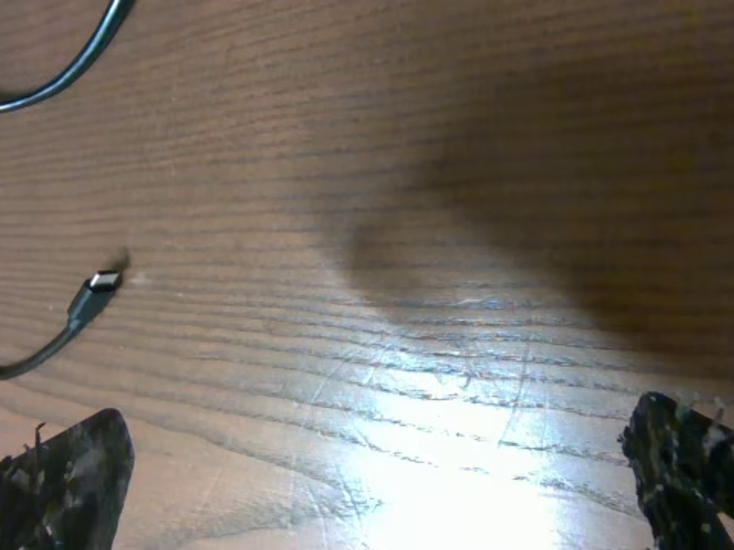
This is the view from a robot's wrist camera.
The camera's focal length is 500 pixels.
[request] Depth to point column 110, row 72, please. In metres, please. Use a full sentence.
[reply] Seen from the camera, point column 110, row 72 lies at a depth of 0.169 metres.
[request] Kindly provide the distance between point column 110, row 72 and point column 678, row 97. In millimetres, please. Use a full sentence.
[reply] A string stretched from point column 110, row 72 to point column 678, row 97 would measure 171 millimetres.
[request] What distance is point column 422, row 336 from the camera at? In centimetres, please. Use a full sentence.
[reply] The distance between the lens and point column 422, row 336 is 13.8 centimetres.
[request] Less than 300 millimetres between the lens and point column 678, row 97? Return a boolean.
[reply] True
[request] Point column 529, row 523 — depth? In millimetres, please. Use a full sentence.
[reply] Relative to the camera, point column 529, row 523 sits at a depth of 133 millimetres.
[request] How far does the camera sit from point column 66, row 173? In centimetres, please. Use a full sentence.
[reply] In this image, the depth of point column 66, row 173 is roughly 18.3 centimetres.
